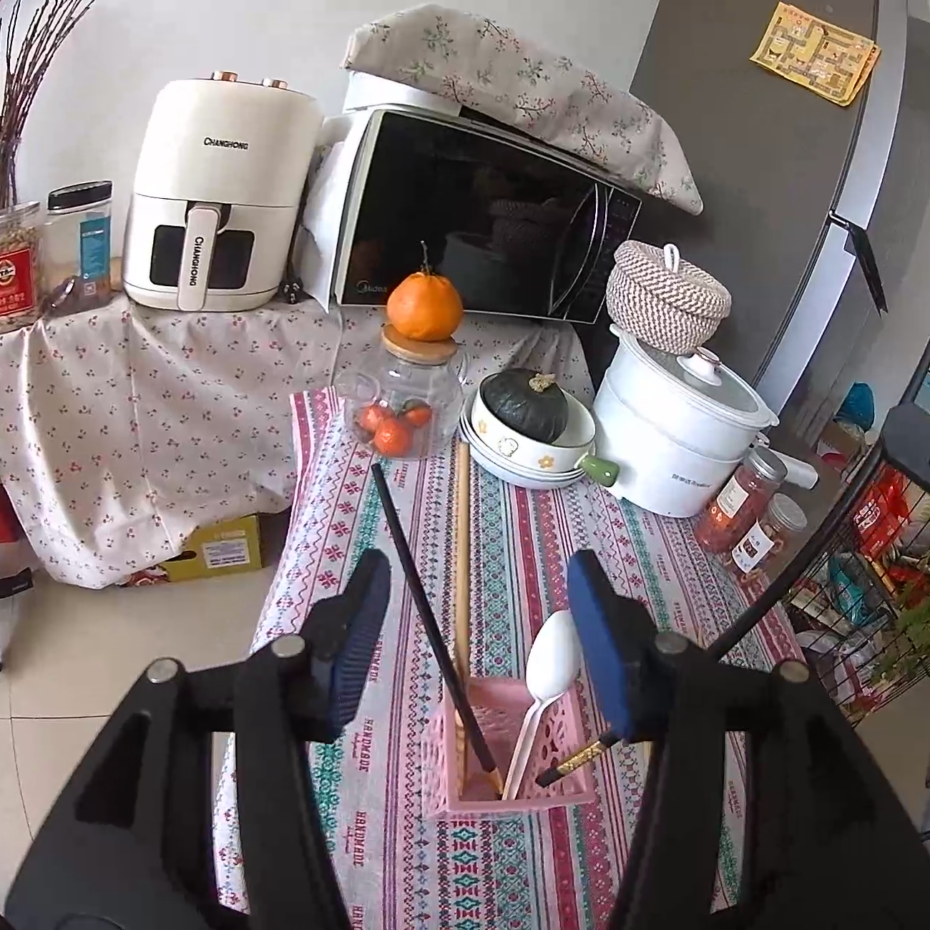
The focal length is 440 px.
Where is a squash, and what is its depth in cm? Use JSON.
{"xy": [526, 398], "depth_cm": 47.4}
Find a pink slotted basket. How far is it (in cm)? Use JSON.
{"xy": [498, 702], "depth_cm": 22.1}
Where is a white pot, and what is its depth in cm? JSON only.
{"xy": [693, 398], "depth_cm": 43.5}
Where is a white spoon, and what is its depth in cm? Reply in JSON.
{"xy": [554, 657], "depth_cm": 20.8}
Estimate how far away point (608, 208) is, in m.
0.573
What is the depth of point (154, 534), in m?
0.455
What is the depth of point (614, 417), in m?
0.520
